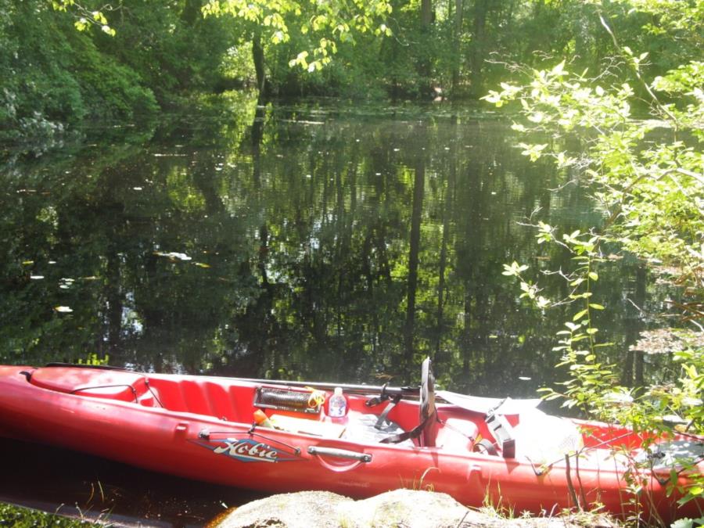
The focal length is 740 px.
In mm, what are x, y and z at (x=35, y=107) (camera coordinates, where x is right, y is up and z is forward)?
(-8071, 3990, 18797)

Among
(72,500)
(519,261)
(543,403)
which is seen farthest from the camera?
(519,261)

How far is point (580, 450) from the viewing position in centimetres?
368

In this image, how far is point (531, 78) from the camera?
3979mm

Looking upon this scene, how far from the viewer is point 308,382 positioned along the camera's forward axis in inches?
221

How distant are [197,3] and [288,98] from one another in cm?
780

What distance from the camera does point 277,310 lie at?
24.8ft

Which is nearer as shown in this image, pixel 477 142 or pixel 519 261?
pixel 519 261

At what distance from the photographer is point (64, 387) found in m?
4.84

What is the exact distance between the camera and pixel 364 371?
20.8ft

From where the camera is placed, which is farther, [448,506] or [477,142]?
[477,142]

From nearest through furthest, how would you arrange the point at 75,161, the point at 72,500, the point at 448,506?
the point at 448,506 < the point at 72,500 < the point at 75,161

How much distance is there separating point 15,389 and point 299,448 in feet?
6.32

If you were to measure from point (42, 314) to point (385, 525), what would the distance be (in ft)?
15.8

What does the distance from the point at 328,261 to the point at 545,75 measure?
5.43 m

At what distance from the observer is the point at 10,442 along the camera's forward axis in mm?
5035

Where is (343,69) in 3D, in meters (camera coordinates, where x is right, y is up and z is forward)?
(-0.41, 8.82, 33.38)

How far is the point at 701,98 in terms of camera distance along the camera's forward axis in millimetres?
4094

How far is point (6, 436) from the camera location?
4922mm

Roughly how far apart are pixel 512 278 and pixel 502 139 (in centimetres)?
1393

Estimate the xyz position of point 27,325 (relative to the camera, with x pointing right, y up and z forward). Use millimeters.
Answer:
(-2968, -559, 6746)

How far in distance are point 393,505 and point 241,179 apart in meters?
11.1

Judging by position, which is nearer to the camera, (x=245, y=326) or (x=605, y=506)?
(x=605, y=506)
